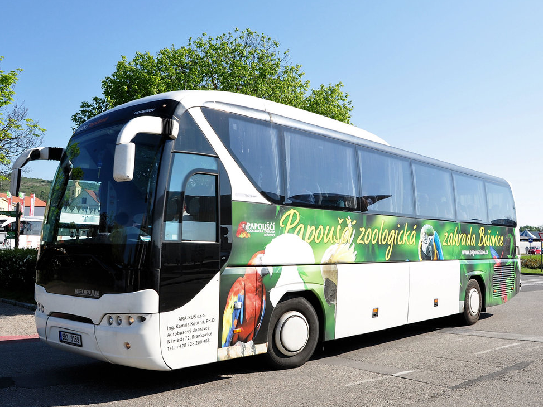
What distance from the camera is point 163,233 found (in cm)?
537

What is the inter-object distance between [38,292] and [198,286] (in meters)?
2.23

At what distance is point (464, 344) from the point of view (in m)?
8.91

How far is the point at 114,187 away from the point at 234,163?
1433 millimetres

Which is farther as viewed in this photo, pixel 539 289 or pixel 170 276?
pixel 539 289

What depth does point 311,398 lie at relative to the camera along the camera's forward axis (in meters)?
5.46

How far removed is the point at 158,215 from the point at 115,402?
6.58ft

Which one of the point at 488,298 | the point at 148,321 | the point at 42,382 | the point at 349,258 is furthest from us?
the point at 488,298

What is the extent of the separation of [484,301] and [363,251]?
17.5 ft

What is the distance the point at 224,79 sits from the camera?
58.3 feet

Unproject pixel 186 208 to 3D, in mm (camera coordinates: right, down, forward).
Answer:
(-939, 58, 5620)

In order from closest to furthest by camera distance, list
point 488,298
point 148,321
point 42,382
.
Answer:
point 148,321 → point 42,382 → point 488,298

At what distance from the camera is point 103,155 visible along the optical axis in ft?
19.7

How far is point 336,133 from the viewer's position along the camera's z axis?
8.05 m

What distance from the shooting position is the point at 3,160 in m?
17.3

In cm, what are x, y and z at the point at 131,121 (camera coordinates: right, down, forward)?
(-144, -84, 520)

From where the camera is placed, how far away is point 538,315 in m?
13.0

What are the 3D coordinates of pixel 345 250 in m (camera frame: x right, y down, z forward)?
(1.12, 0.72, 7.74)

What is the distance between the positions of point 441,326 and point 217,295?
7.27 meters

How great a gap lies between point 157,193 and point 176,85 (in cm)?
1298

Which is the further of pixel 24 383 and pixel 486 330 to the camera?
pixel 486 330

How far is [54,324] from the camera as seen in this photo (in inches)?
235

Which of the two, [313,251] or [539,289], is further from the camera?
[539,289]
